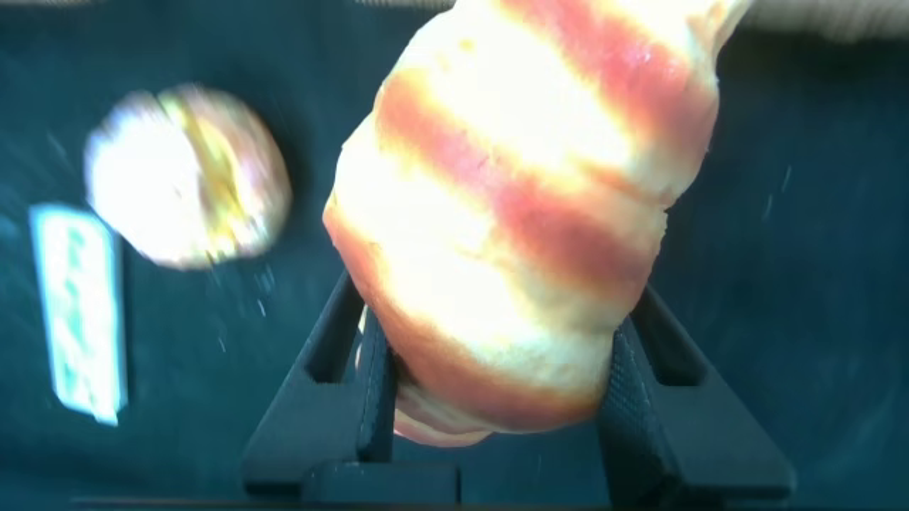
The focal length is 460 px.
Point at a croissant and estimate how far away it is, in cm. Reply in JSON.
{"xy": [526, 213], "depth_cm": 6.9}
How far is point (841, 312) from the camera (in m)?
0.221
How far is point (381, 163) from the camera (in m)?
0.076
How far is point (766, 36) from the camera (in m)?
0.186
